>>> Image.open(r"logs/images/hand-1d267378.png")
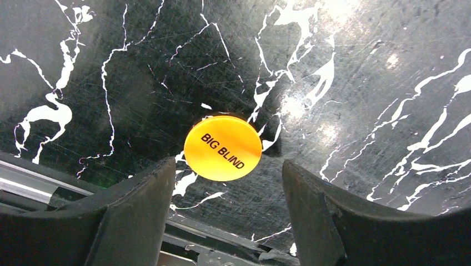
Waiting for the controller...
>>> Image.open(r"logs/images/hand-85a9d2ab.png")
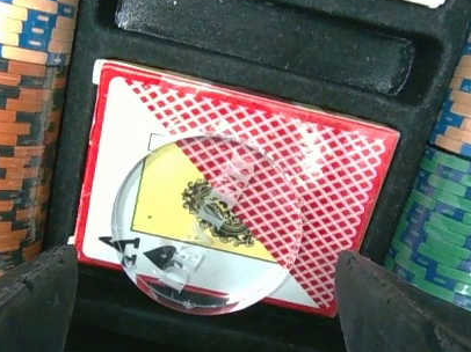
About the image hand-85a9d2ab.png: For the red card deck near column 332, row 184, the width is nine centimetres.
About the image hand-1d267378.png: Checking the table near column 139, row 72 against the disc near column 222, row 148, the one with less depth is the table.
